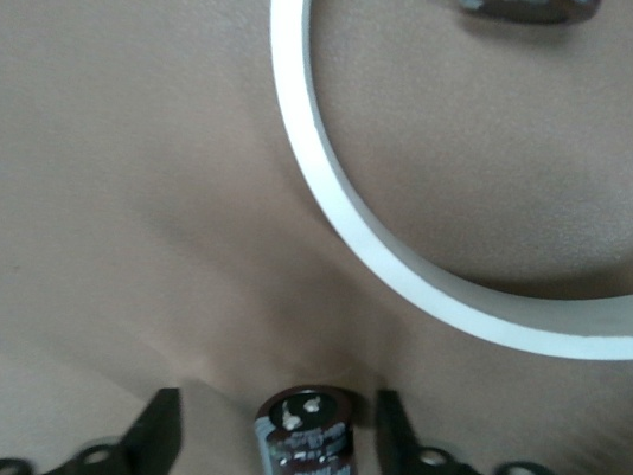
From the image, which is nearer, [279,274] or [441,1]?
[441,1]

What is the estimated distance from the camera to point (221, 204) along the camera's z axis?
0.462 feet

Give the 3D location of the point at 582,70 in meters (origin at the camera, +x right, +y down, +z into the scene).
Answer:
(0.070, -0.044, 0.123)

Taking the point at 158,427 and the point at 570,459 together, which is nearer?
the point at 158,427

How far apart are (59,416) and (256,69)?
0.475 feet

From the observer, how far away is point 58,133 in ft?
0.46

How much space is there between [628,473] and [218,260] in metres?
0.15

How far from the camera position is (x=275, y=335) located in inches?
5.93

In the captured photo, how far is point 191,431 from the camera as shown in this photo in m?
0.16

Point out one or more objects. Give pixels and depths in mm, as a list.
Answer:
- dark electrolytic capacitor (309, 460): 132 mm

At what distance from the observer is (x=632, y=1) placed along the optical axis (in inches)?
4.67

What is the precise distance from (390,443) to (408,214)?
6.6 centimetres

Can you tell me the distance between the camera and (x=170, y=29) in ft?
0.42

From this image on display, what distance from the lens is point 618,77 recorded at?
123 millimetres

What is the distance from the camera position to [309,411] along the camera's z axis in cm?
14.2

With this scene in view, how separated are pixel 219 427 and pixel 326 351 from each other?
1.98 inches

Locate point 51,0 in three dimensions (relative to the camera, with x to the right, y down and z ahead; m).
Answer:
(-0.076, -0.068, 0.130)
